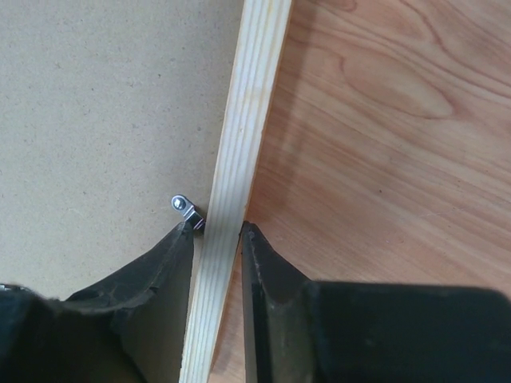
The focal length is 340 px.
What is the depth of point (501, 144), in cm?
12.4
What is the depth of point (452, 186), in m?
0.132
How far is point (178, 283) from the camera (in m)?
0.115
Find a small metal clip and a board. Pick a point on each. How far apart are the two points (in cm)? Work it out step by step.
Small metal clip: at (181, 203), depth ≈ 15.2 cm
Board: at (409, 193), depth ≈ 13.7 cm
Difference across the image ≈ 9.4 cm
Depth difference = 15.2 − 13.7 = 1.5 cm
Distance = √(difference across the image² + depth difference²) = √(9.4² + 1.5²) = 9.5 cm
